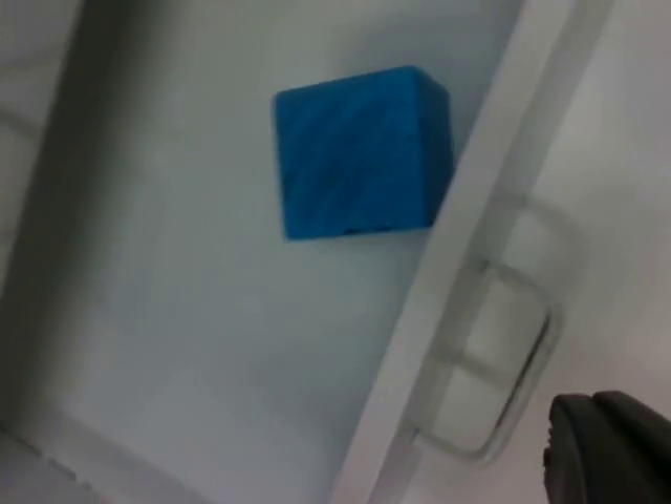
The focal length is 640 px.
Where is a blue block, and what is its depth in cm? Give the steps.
Position in the image: (364, 141)
Edge pixels: (358, 75), (373, 231)
Apparent size = √((373 − 358)² + (231 − 75)²) = 157 px
Actual size ≈ 4.9 cm
Distance = focal length × actual size ÷ apparent size = 640 × 4.9 ÷ 157 = 20.0 cm
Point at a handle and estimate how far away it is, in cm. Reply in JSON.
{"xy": [509, 275], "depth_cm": 23.9}
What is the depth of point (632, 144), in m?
0.218
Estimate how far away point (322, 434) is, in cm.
27.4
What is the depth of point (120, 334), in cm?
31.1
